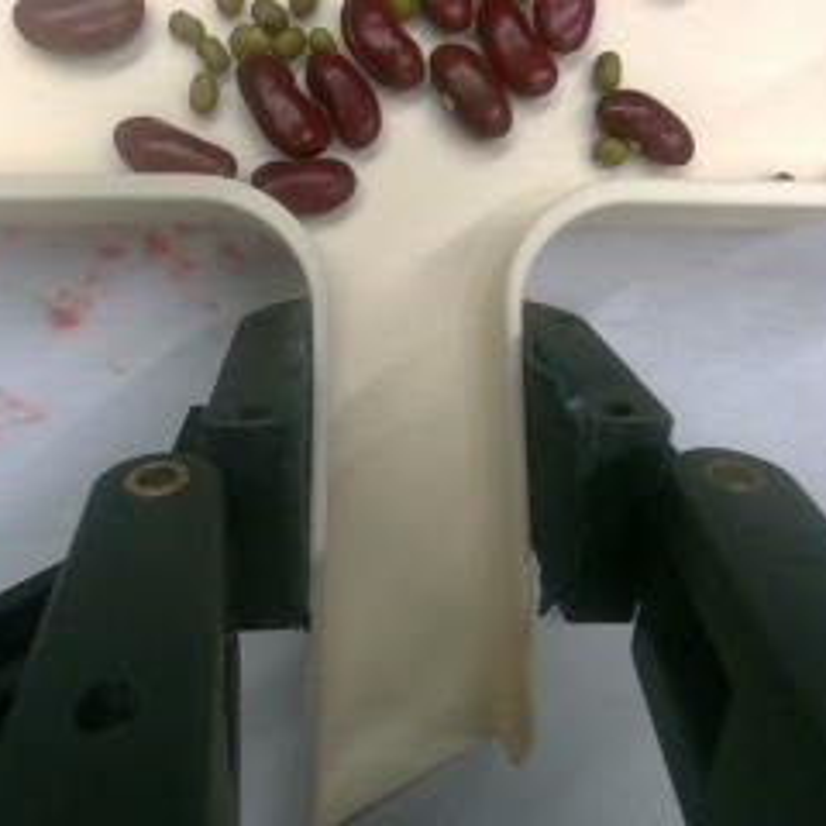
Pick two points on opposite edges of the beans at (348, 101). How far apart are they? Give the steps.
Physical size ~ 1.3 cm
Endpoints: (316, 52), (373, 138)
Apparent size = sqrt((373 - 316)**2 + (138 - 52)**2) = 103 px
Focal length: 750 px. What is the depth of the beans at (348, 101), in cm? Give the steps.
Distance from the camera = focal length * physical size / apparent size = 750 * 1.3 / 103 = 9.5 cm
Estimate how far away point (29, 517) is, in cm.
10.8
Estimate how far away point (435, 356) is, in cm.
9.9
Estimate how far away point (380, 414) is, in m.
0.098
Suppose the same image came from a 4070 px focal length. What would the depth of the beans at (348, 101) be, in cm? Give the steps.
Distance from the camera = focal length * physical size / apparent size = 4070 * 1.3 / 103 = 51.4 cm
